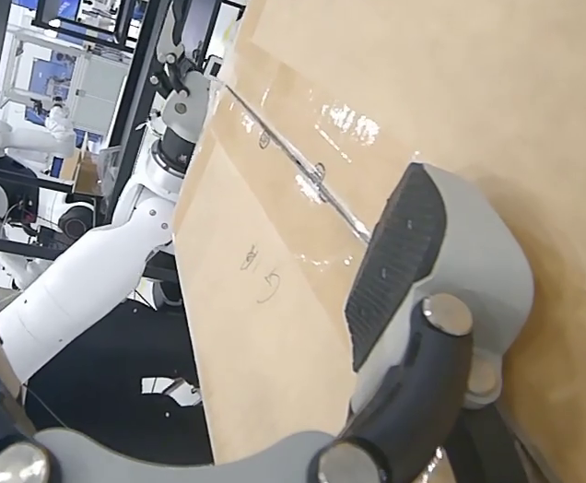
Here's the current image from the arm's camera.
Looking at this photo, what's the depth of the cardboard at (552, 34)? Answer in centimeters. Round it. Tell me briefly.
The camera is separated from the cardboard at (552, 34) by 10 centimeters.
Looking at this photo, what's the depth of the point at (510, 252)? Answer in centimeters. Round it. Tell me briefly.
The camera is separated from the point at (510, 252) by 9 centimeters.
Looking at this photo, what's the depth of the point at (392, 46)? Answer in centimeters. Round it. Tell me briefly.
The camera is separated from the point at (392, 46) by 14 centimeters.
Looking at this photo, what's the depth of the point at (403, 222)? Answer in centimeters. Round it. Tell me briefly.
The camera is separated from the point at (403, 222) by 10 centimeters.
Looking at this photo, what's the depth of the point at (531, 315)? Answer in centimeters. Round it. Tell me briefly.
The camera is separated from the point at (531, 315) by 10 centimeters.
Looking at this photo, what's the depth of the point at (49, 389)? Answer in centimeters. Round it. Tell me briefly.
The camera is separated from the point at (49, 389) by 81 centimeters.
